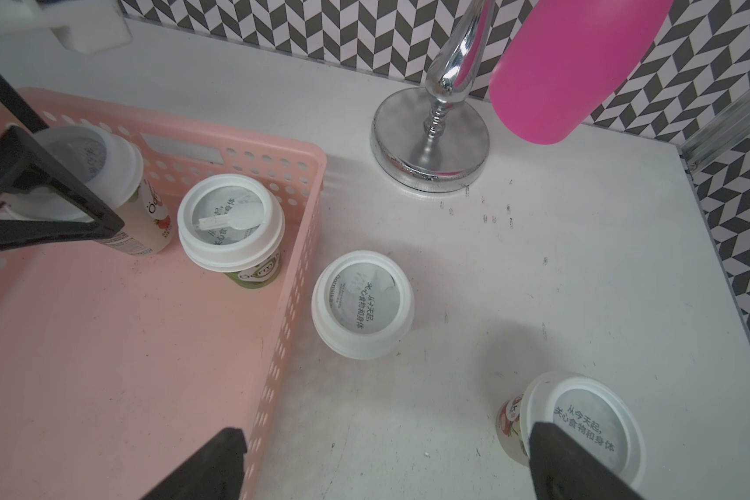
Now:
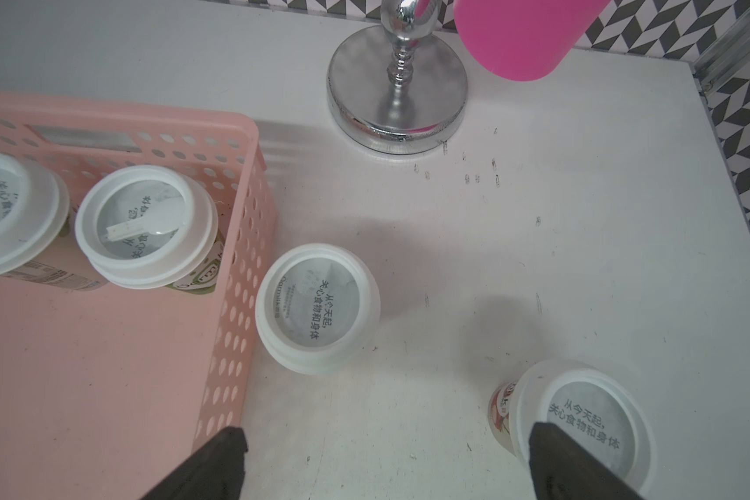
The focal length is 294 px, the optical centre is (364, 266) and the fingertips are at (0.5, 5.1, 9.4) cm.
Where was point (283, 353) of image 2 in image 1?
[334, 335]
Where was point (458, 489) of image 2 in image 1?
[467, 490]
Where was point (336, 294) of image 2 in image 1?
[376, 296]
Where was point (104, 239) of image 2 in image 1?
[196, 227]
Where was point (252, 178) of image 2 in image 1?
[317, 195]
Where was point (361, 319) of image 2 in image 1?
[400, 316]
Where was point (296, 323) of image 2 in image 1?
[345, 313]
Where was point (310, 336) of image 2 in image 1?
[356, 325]
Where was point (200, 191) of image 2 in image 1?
[274, 200]
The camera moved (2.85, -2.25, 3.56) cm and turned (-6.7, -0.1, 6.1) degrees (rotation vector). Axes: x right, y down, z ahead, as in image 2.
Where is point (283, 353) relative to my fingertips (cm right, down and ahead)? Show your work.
In image 1: (334, 335)
Lens distortion: small
With the camera's turn undone = (334, 335) rotated by (6.7, 0.1, -6.1) degrees = (341, 302)
Disparity in x = 341 − 283 = 58 px
Pixels from centre = 341 − 364 = -23 px
Depth = (focal length × move right − pixels from centre × move ahead) ÷ disparity = (294 × 2.85 − (-23) × 3.56) ÷ 58 = (837.9 − (-81.88)) ÷ 58 = 919.78 ÷ 58 = 15.9 cm
Right of the camera ≈ -4.4 cm
Down from the camera ≈ 4.4 cm
Offset = (right, down, depth) − fingertips = (-4.4, 4.4, 15.9) − (0.5, 5.1, 9.4) = (-4.9, -0.7, 6.5) cm
Between the fingers? no
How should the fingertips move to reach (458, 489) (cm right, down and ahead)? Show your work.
In image 1: (467, 490)
Lens distortion: small
With the camera's turn undone = (467, 490) rotated by (6.7, 0.1, -6.1) degrees = (480, 429)
Disparity in y = 429 − 489 = -60 px
Pixels from centre = 429 − 266 = 163 px
Depth = (focal length × move down − pixels from centre × move ahead) ÷ disparity = (294 × (-2.25) − 163 × 3.56) ÷ (-60) = (-661.5 − 580.28) ÷ (-60) = -1241.78 ÷ (-60) = 20.7 cm
Right of the camera ≈ 6.6 cm
Down from the camera ≈ 14.7 cm
Offset = (right, down, depth) − fingertips = (6.6, 14.7, 20.7) − (0.5, 5.1, 9.4) = (6.1, 9.6, 11.3) cm
Between the fingers? no
